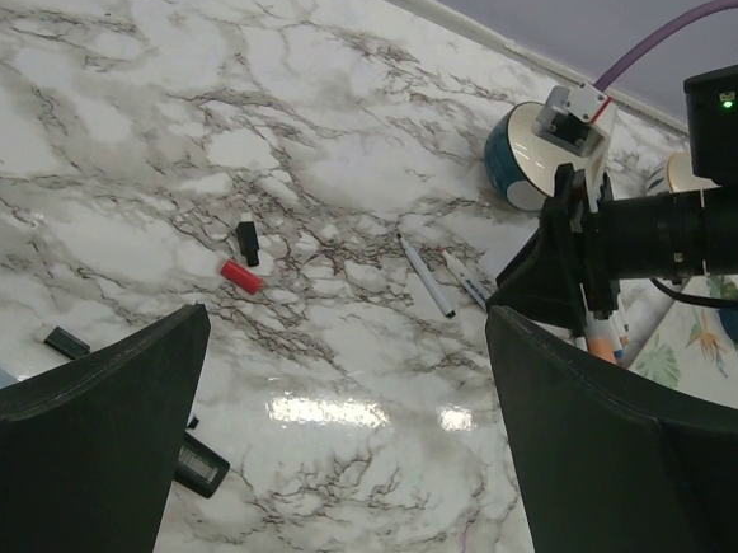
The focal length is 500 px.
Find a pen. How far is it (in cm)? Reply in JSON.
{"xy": [413, 257], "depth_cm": 44.8}
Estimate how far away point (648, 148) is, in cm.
70.6
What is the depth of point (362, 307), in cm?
41.0
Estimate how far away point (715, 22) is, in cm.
62.3
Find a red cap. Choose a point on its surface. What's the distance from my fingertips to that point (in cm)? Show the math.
Where the fingertips would meet: at (346, 316), depth ≈ 14.9 cm
Red cap: at (233, 272), depth ≈ 36.5 cm
Ahead = object depth − fingertip depth = 36.5 − 14.9 = 21.6 cm
Right of the fingertips ≈ -9.3 cm
Down from the fingertips ≈ -0.5 cm
Straight-line distance = √(ahead² + right² + down²) = √(21.6² + (-9.3)² + (-0.5)²) = 23.5 cm
